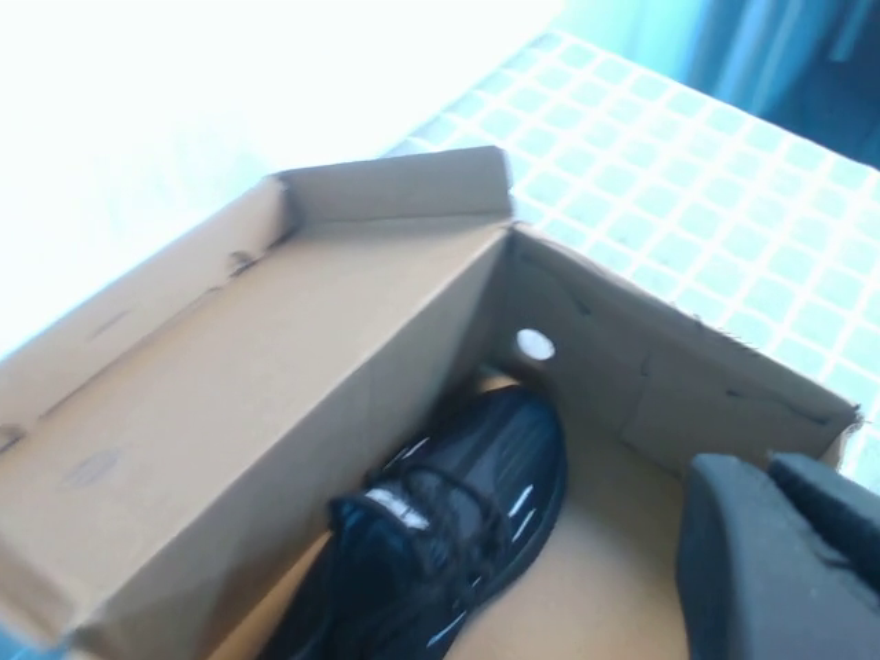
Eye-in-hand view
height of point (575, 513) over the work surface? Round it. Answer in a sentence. It's 0.00 metres up.
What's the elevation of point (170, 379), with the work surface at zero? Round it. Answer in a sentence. It's 0.06 metres up.
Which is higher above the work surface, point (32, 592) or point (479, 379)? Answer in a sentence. Point (32, 592) is higher.
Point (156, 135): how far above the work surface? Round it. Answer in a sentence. It's 0.14 metres up.
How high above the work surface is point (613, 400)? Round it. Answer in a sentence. It's 0.04 metres up.
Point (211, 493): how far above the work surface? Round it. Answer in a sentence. It's 0.12 metres up.
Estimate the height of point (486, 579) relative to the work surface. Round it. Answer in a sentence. It's 0.05 metres up.
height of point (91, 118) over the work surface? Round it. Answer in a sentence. It's 0.17 metres up.
